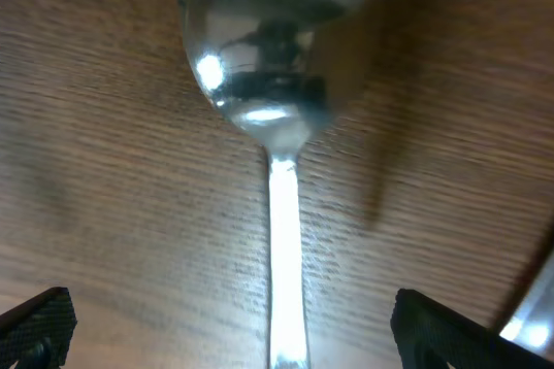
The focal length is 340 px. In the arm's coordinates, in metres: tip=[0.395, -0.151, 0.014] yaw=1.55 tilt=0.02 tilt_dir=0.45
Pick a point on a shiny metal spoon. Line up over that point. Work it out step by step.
Shiny metal spoon: pixel (279, 48)
Going straight down, the gripper lands at: (228, 256)
Gap right in the picture ≈ 0.010 m
Gap up in the picture ≈ 0.067 m
Picture right, in the arm's axes = (cos(yaw), sin(yaw)) = (cos(1.55), sin(1.55)) = (0.021, 1.000)
Picture up, in the arm's axes = (-sin(yaw), cos(yaw)) = (-1.000, 0.021)
Move = gap right × picture right + gap up × picture up = 0.010 × (0.021, 1.000) + 0.067 × (-1.000, 0.021) = (-0.067, 0.011) m
Target = tip + move = (0.395, -0.151) + (-0.067, 0.011) = (0.328, -0.140) m
Distance to move = √((-0.067)² + 0.011²) = 0.068 m
Lined up before the move (within 0.02 m)? 0.068 ≥ 0.02, so no
